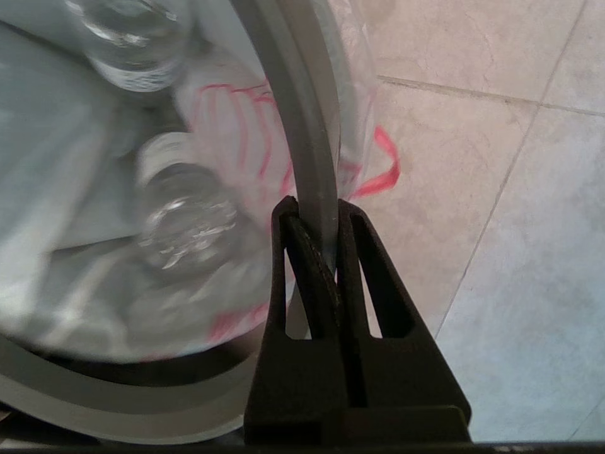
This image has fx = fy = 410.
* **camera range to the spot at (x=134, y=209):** 0.237 m
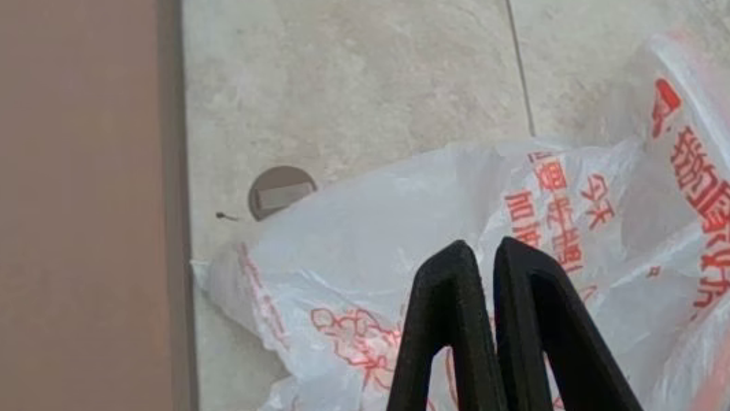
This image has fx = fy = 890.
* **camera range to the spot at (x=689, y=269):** 0.543 m
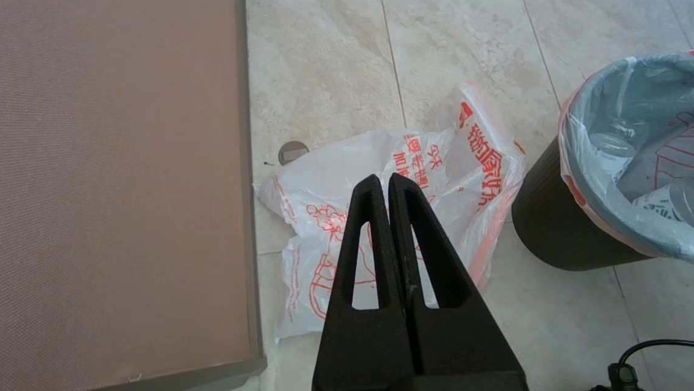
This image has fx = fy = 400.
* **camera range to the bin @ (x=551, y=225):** 0.593 m
